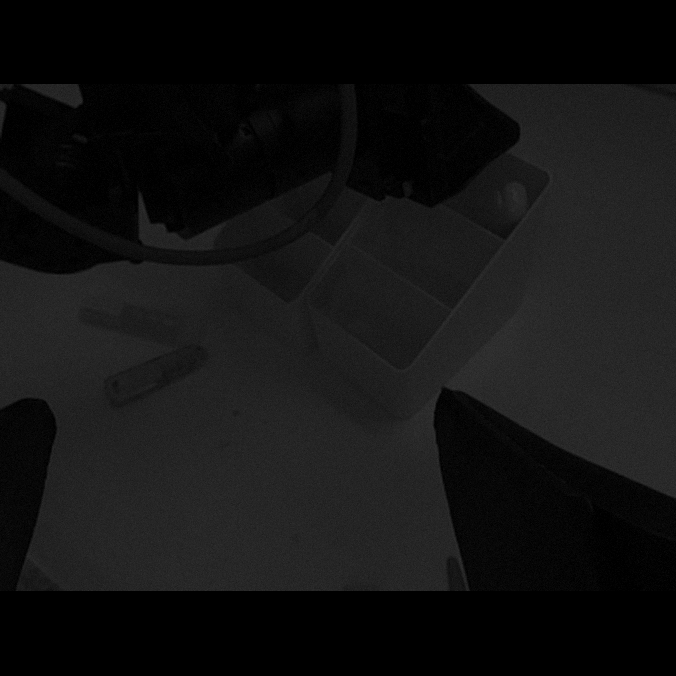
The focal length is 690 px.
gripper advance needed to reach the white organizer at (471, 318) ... 8.3 inches.
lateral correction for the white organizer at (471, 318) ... 5.6 inches right.
